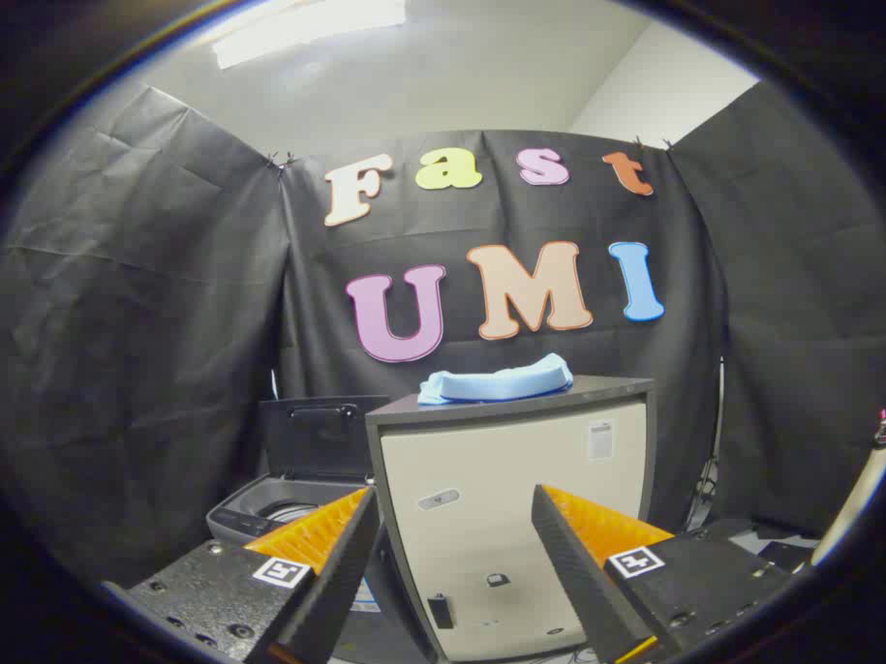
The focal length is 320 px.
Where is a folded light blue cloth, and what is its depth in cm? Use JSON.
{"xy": [498, 380], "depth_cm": 37.6}
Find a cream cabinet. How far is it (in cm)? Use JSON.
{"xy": [512, 523], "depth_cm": 36.3}
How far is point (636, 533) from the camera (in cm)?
8.1
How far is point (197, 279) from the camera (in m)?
0.541
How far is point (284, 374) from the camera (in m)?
0.863
